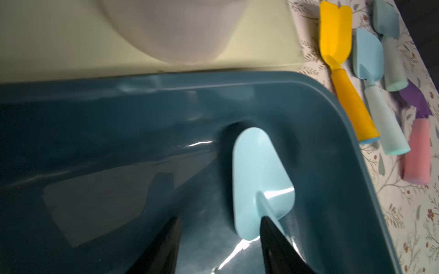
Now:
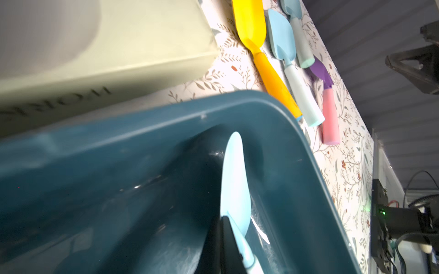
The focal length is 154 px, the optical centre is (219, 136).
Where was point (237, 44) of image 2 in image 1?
[317, 60]
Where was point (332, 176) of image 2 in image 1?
[409, 221]
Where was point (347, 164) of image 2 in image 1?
[436, 217]
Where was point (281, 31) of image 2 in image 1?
[368, 50]
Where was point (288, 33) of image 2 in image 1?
[377, 52]
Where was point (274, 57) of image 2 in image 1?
[355, 75]
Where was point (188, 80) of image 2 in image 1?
hidden
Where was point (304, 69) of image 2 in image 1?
[391, 93]
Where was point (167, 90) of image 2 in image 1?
hidden
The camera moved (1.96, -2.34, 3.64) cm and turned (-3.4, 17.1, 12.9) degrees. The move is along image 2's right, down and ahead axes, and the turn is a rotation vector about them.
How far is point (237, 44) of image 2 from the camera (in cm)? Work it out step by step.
Same point in image 1: (317, 60)
Lens distortion: small, but non-square pixels can throw off triangulation
Depth by eye ≈ 21.3 cm
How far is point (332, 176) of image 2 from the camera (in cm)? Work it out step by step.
Same point in image 1: (409, 221)
Lens distortion: small, but non-square pixels can throw off triangulation
Depth by eye ≈ 28.5 cm
